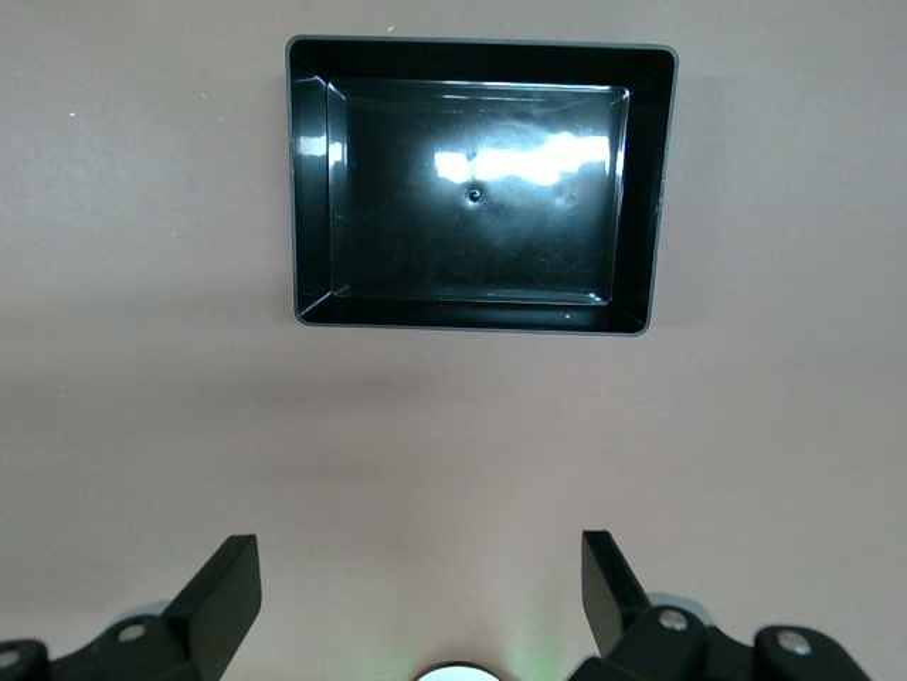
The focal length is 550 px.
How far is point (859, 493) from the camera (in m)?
0.630
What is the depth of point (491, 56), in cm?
47.4
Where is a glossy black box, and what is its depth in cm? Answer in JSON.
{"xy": [476, 180], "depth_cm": 56.6}
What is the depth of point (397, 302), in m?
0.587
